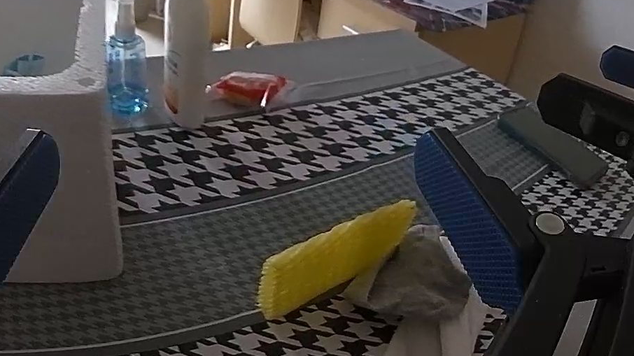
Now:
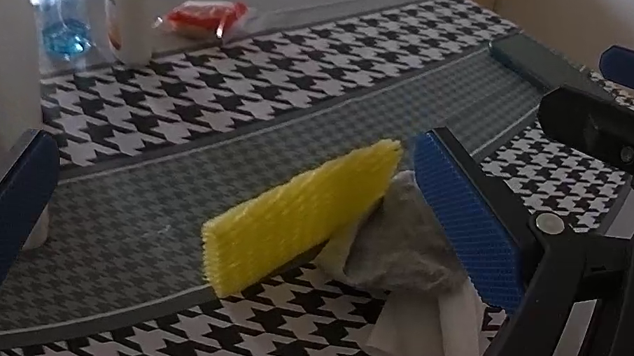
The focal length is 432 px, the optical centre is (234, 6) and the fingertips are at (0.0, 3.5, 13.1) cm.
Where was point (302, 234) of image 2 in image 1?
[335, 272]
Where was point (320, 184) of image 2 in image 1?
[353, 232]
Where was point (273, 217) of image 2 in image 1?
[317, 256]
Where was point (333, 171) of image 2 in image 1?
[363, 222]
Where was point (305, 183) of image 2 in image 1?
[342, 231]
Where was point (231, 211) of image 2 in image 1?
[287, 251]
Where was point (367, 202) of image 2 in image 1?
[386, 249]
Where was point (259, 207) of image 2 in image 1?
[307, 248]
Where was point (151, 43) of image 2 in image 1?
[204, 109]
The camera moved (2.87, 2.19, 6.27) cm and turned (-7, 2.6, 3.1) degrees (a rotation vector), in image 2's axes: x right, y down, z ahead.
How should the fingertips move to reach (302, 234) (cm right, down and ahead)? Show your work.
Same point in image 1: (335, 272)
Lens distortion: too large to triangulate
Estimated depth: about 20.1 cm
Right of the camera: about 3.5 cm
Down from the camera: about 11.9 cm
Offset = (right, down, depth) - fingertips = (3.5, 11.9, 20.1) - (0.0, 3.5, 13.1) = (3.5, 8.4, 7.0) cm
Would the fingertips close on that exact spot? no
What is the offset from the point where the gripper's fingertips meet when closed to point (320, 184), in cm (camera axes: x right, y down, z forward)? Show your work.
Same point in image 1: (353, 232)
Lens distortion: too large to triangulate
Estimated depth: about 19.4 cm
Right of the camera: about 4.1 cm
Down from the camera: about 8.6 cm
Offset = (right, down, depth) - fingertips = (4.1, 8.6, 19.4) - (0.0, 3.5, 13.1) = (4.1, 5.1, 6.3) cm
Would the fingertips close on that exact spot? no
